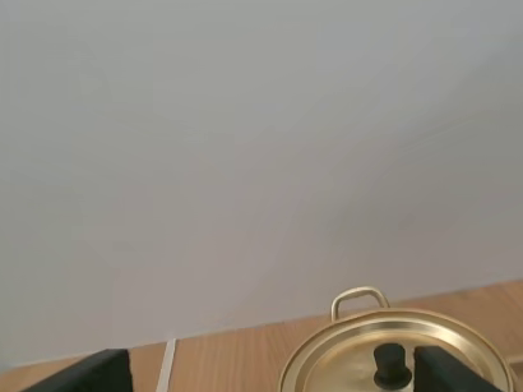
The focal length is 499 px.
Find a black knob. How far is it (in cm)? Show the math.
Location: (391, 365)
Endpoints: (391, 343), (393, 391)
Apparent size = √((393 - 391)² + (391 - 343)²) = 48 px
Real size ≈ 3.4 cm
Distance from the camera = focal length · real size / apparent size = 499 · 3.4 / 48 = 35.3 cm
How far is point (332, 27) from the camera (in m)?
0.43
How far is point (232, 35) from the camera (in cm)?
42.8
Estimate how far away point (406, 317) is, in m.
0.43
